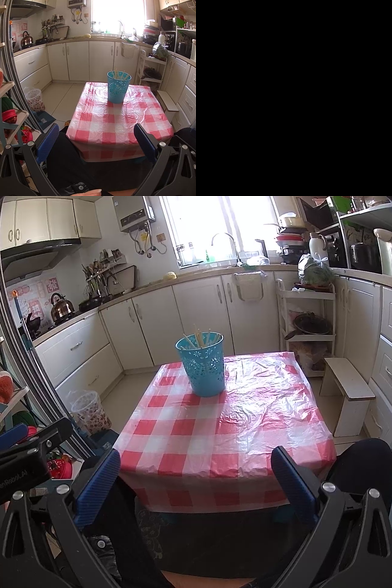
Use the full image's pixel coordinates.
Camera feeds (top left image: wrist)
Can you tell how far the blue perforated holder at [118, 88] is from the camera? roughly 47.5 cm
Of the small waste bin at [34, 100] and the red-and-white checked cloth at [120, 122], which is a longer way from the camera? the small waste bin
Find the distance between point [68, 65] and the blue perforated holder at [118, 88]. roughly 121.9 cm
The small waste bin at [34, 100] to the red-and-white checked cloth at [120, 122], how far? roughly 93.9 cm
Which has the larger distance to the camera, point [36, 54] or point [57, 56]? point [57, 56]
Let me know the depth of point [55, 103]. roughly 118.5 cm
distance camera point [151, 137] roughly 7.8 cm
